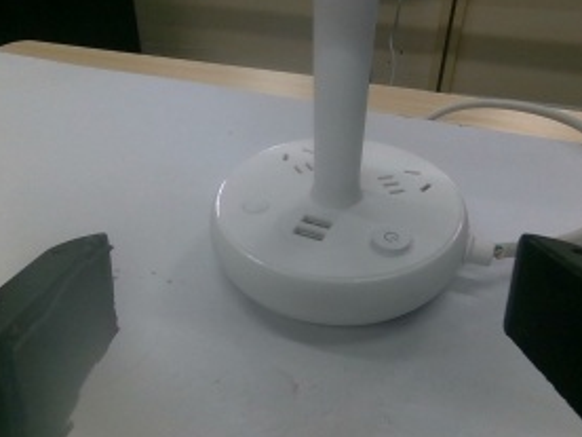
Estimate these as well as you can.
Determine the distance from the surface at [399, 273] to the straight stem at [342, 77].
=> The 3D distance between the surface at [399, 273] and the straight stem at [342, 77] comes to 3.0 inches.
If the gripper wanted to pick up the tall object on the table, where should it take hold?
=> Around the upright post
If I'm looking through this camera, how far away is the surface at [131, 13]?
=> In this image, the depth of the surface at [131, 13] is roughly 49.4 inches.
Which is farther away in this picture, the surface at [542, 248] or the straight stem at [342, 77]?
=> Between the surface at [542, 248] and the straight stem at [342, 77], the one lying at greater depth is the straight stem at [342, 77].
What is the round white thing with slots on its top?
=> It is a base with power outlets, two USB-style ports and a power button built into it.
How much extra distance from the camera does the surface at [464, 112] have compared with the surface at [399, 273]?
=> Compared with the surface at [399, 273], the surface at [464, 112] is farther from the lens by 7.6 inches.
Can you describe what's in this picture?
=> A white device with a round base and a vertical column stands on a pale tabletop with a light wood edge. A white cable comes out of its right side, and two dark gripper fingers reach in from the left and right. Behind the table are a beige surface and a dark area at the upper left.
